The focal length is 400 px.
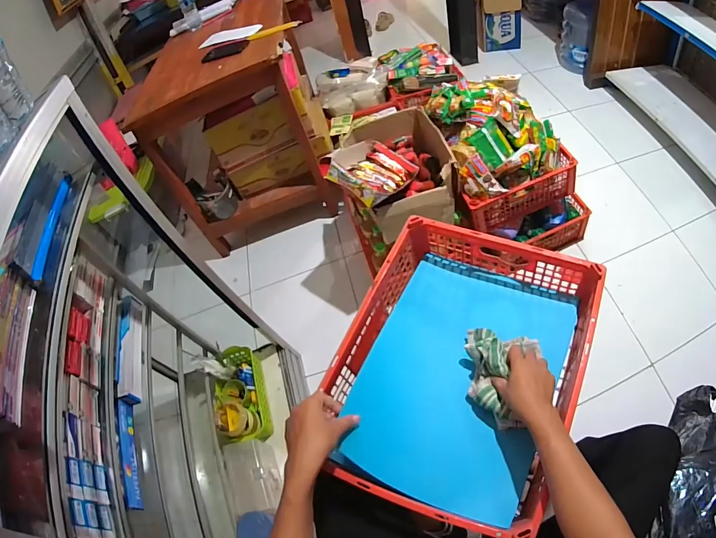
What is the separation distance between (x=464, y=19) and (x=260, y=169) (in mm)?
1301

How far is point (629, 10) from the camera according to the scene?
51.43 inches

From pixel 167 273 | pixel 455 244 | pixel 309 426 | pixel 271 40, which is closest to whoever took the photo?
pixel 309 426

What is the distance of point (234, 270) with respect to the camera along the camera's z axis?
5.384ft

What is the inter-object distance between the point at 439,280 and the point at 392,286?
0.08 metres

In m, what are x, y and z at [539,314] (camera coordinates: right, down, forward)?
(0.307, 0.081, 0.638)

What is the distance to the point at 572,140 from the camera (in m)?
1.54

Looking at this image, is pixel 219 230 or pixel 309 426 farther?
pixel 219 230

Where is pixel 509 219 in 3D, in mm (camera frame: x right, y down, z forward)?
(455, -149, 1148)

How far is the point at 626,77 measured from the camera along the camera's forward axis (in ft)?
4.86

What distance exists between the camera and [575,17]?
4.817ft

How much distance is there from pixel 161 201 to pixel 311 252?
87.7 centimetres

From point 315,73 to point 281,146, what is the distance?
103.8cm

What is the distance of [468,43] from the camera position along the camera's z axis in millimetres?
1875

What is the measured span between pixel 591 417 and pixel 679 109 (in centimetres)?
145.2

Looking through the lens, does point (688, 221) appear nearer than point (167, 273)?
Yes

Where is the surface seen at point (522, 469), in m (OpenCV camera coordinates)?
(0.225, 0.303, 0.507)

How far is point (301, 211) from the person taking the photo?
166.6 cm

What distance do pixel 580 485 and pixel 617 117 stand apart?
1833 mm

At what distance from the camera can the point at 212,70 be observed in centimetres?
109.7

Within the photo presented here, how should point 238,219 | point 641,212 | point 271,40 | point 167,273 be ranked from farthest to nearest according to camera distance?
1. point 167,273
2. point 238,219
3. point 641,212
4. point 271,40

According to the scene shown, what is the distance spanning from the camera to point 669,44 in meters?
1.34
